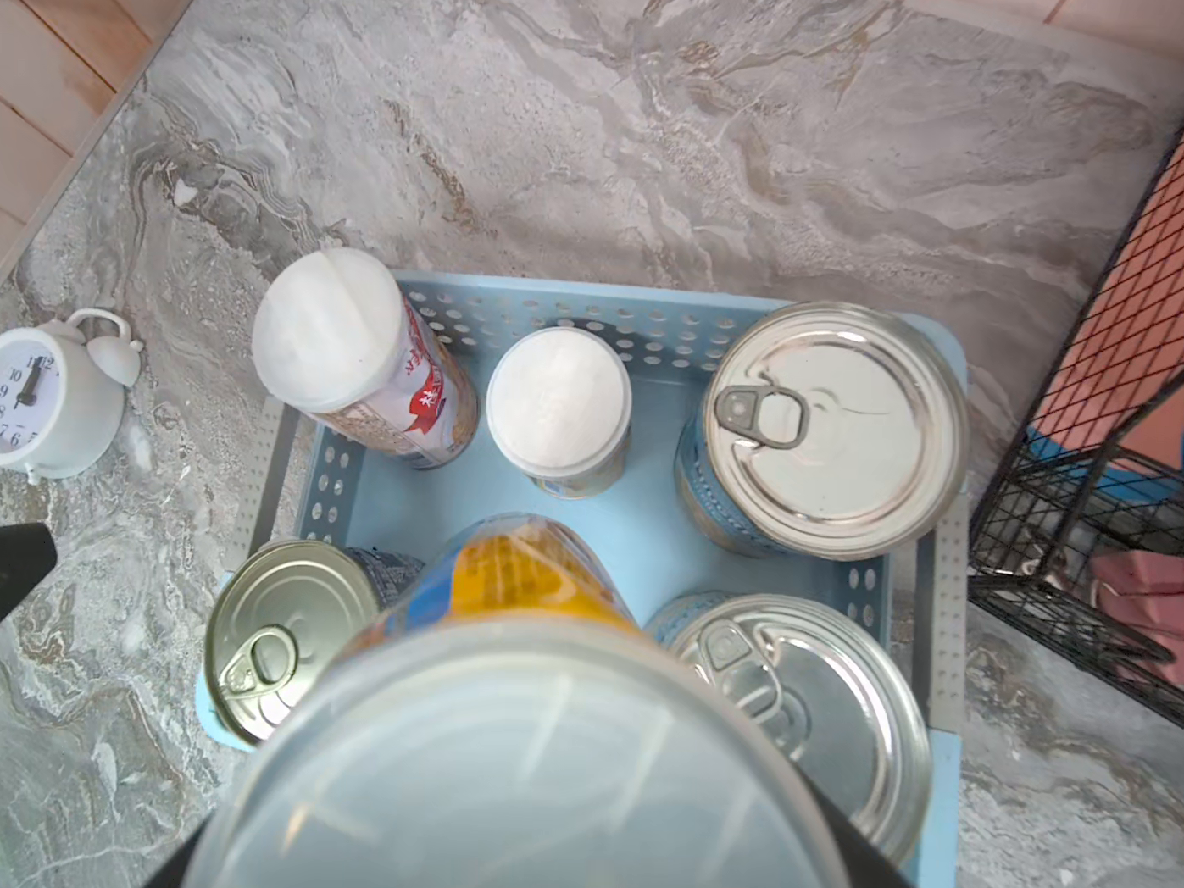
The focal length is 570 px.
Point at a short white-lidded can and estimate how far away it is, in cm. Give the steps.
Position in the image: (559, 401)
Opposite edges: (485, 403), (629, 419)
Span in pixels = sqrt((629 - 485)^2 + (419 - 403)^2) = 145 px
True span: about 6.6 cm
Distance from the camera = focal length * true span / span in pixels = 570 * 6.6 / 145 = 25.9 cm
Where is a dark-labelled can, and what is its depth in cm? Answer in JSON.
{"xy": [282, 634], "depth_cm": 22.1}
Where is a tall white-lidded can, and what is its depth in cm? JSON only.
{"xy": [330, 335], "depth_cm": 23.3}
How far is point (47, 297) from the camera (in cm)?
42.7
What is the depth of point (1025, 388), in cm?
29.6
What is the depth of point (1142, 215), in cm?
29.9
